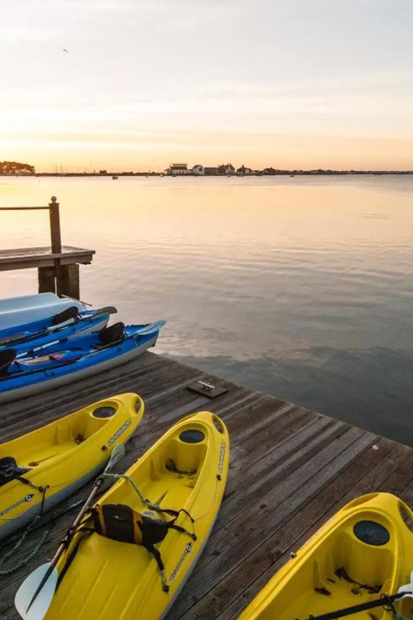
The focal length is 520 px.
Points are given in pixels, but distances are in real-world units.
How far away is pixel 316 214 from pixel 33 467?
39.8 meters

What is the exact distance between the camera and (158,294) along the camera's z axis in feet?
59.7

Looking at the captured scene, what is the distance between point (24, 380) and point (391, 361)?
8.45m

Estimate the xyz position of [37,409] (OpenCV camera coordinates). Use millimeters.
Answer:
(-2216, 1211, 7148)

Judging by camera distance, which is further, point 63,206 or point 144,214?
point 63,206

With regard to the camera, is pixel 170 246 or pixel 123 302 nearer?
pixel 123 302

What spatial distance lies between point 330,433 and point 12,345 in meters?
4.90

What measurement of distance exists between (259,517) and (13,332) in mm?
5485

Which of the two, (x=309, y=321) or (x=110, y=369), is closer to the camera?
(x=110, y=369)

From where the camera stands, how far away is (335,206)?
51029mm

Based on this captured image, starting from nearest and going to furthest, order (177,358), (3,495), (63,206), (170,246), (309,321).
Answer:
1. (3,495)
2. (177,358)
3. (309,321)
4. (170,246)
5. (63,206)

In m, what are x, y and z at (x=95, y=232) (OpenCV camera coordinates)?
(-7.08, -5.08, 32.80)

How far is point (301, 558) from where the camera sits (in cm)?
401

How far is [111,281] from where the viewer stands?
65.6 feet

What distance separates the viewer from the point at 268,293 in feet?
59.4

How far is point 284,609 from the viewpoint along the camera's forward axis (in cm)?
378

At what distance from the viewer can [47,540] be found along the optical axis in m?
4.82

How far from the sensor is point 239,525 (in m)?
5.19

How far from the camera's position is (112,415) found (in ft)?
19.8

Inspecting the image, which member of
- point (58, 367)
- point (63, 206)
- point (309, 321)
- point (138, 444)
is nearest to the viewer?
point (138, 444)

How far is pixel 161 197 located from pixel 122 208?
74.5 feet

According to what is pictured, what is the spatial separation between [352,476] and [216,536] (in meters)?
1.77

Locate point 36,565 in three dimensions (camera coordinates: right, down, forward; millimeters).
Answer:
(-1346, 1924, 4562)
